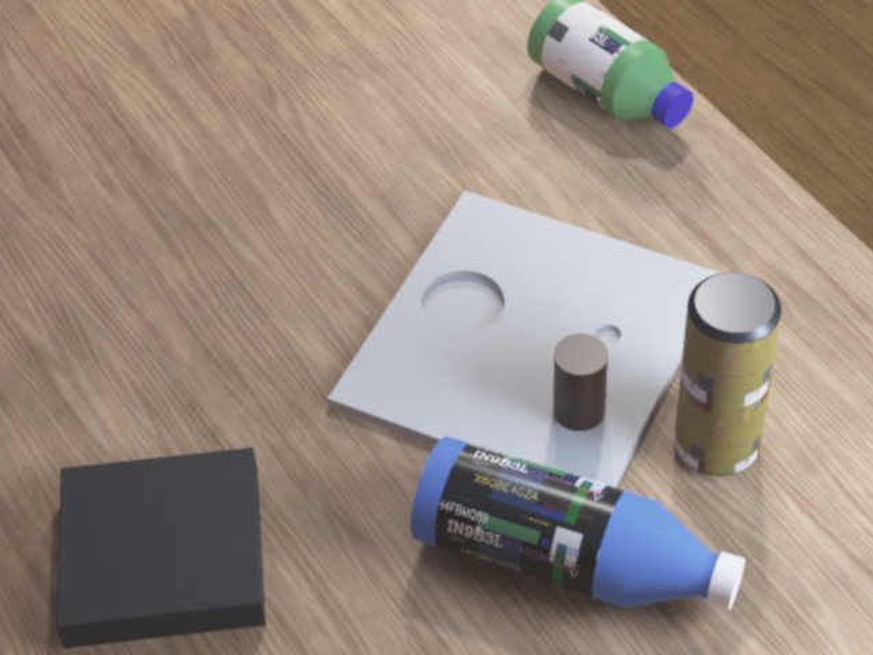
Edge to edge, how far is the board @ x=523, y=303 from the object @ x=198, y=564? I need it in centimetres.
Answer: 6.4
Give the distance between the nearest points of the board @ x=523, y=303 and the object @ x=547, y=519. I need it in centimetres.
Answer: 1.8
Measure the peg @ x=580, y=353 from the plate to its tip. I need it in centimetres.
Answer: 5.5
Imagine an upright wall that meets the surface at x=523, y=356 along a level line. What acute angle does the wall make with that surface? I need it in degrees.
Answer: 90
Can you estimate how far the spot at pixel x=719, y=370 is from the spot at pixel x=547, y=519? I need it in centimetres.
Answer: 12.9
